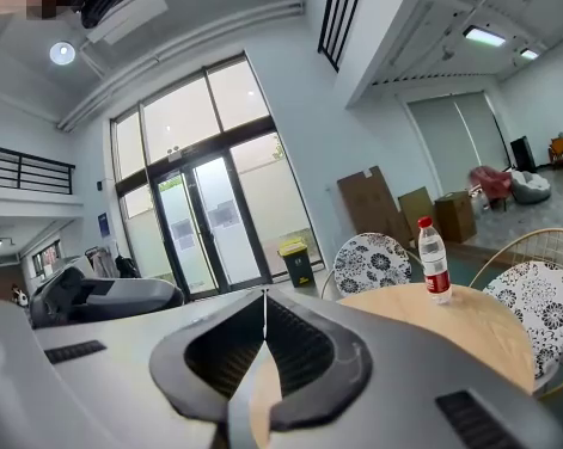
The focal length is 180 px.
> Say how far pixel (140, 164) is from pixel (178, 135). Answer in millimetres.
approx 1025 mm
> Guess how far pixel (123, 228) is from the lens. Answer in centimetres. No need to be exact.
About 294 cm from the camera.
